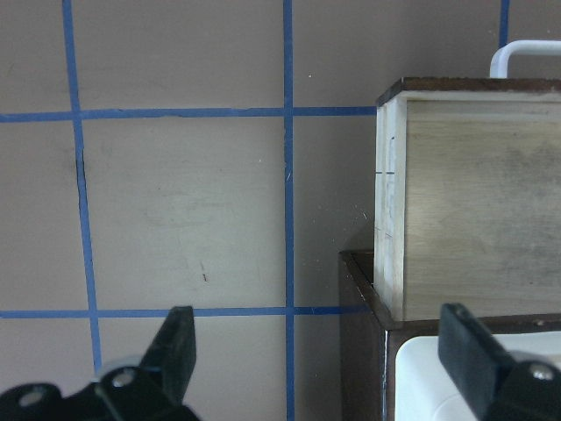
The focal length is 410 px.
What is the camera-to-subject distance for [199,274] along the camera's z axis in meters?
0.48

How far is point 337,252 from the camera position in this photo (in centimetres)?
48.3

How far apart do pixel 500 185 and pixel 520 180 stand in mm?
18

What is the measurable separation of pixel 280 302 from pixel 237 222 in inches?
4.29

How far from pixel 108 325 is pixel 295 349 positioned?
228 mm

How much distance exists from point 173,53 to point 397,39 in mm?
246

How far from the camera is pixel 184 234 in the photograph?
478 millimetres

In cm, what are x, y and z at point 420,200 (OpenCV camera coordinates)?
(11.3, -0.8, 35.0)

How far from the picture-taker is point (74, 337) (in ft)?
1.62

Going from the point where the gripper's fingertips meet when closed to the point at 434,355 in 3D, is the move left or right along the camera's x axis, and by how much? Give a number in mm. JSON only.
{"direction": "right", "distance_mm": 82}

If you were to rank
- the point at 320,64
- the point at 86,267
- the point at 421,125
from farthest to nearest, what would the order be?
the point at 86,267
the point at 320,64
the point at 421,125

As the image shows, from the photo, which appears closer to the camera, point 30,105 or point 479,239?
point 479,239

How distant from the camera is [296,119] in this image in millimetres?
461

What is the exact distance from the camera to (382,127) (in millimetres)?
338

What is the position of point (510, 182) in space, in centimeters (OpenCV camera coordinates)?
(19.0, -2.3, 34.8)

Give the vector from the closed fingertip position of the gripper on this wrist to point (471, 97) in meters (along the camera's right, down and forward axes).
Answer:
(0.124, -0.121, 0.143)

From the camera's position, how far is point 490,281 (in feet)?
1.17

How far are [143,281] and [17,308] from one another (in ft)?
0.51

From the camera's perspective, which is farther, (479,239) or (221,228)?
(221,228)

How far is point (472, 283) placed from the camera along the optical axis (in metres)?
0.36

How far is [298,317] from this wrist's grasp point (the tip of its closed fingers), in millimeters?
347

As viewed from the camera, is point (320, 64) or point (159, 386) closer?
point (159, 386)

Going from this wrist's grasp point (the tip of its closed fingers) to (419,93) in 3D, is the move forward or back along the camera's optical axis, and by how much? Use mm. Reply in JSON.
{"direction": "forward", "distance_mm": 128}

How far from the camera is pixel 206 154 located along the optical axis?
0.47 metres

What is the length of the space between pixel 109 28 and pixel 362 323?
1.322 feet

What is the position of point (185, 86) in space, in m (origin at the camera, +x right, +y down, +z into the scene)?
(-0.113, -0.137, 0.454)

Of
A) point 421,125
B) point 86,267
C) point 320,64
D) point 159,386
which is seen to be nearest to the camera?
point 159,386
